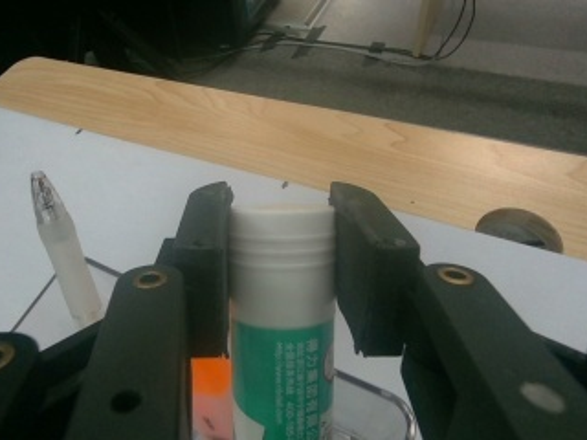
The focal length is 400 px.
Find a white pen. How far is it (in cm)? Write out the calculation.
Location: (55, 222)
Edge pixels: (48, 253), (79, 242)
Size in pixels = sqrt((79 - 48)^2 + (253 - 242)^2) = 33 px
True size: about 1.1 cm
Distance from the camera = focal length * true size / size in pixels = 400 * 1.1 / 33 = 13.3 cm
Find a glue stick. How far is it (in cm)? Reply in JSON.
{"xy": [281, 233], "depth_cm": 9.0}
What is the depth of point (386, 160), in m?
0.309
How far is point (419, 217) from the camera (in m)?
0.252
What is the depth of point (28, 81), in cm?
45.5
